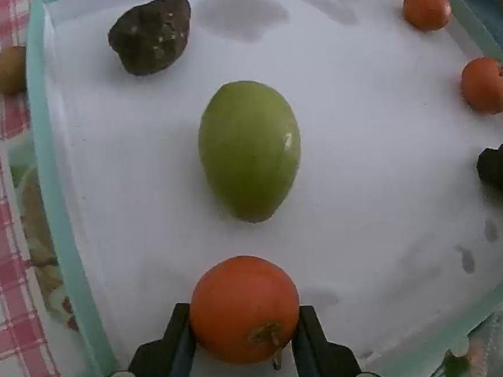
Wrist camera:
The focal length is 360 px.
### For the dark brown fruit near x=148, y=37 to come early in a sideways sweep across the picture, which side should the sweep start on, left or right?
left

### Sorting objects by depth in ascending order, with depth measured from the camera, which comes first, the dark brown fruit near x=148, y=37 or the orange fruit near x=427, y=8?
the dark brown fruit

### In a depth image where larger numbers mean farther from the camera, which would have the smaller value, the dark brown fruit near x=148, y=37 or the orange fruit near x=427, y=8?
the dark brown fruit

